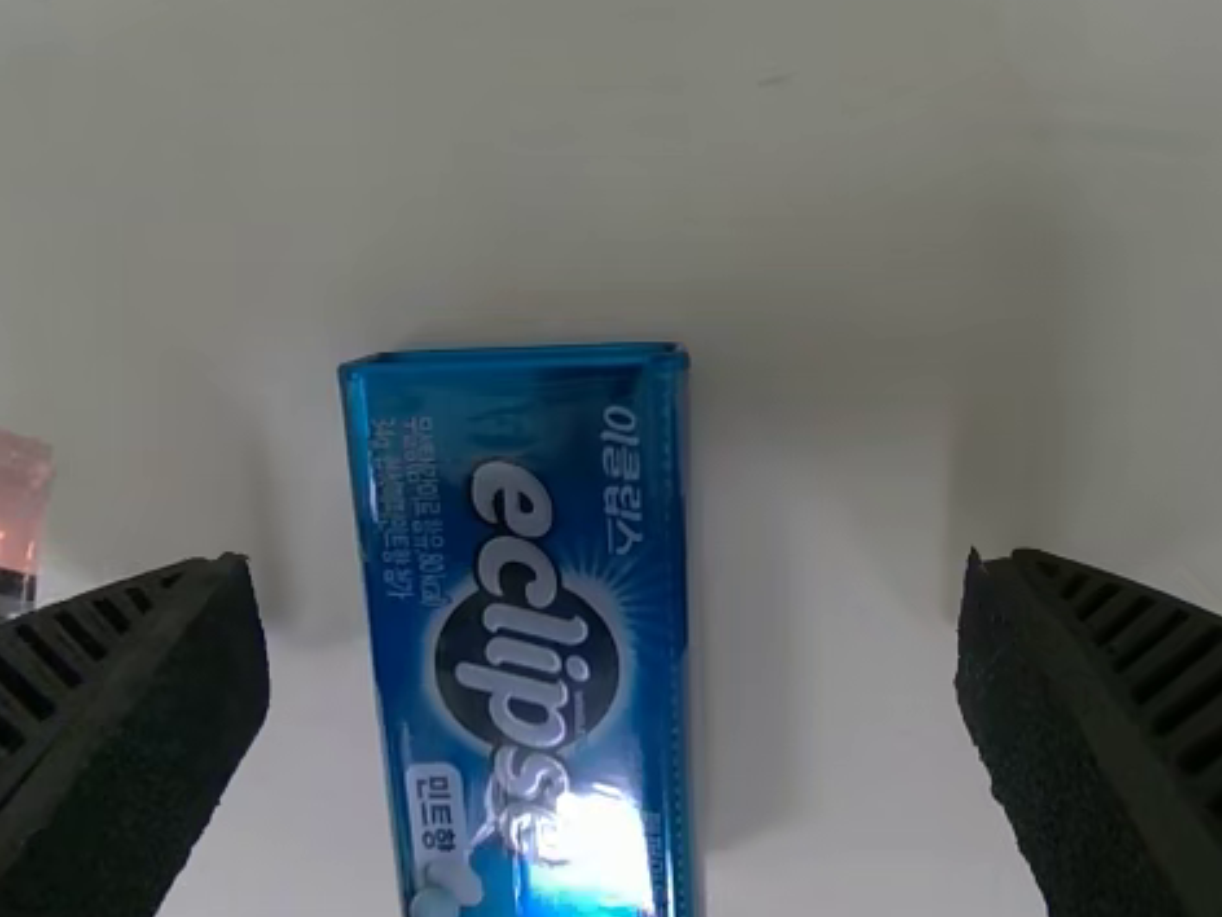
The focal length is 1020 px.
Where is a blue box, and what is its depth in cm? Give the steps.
Position in the image: (519, 477)
Endpoints: (375, 664), (688, 654)
Size in pixels = sqrt((688 - 375)^2 + (664 - 654)^2) = 313 px
Actual size: about 3.6 cm
Depth = focal length * actual size / size in pixels = 1020 * 3.6 / 313 = 11.7 cm
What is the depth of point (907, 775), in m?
0.146
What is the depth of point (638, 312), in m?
0.130
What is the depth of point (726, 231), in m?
0.128
